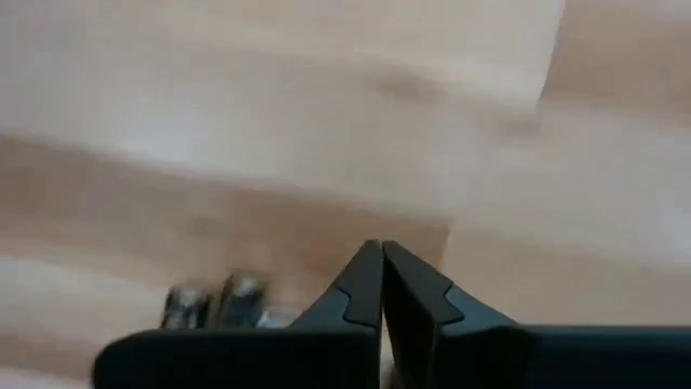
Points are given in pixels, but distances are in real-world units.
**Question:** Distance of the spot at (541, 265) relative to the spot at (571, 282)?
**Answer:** ~1.3 cm

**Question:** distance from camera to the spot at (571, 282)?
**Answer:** ~12.3 cm

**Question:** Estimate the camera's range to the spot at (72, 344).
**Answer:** ~12.8 cm

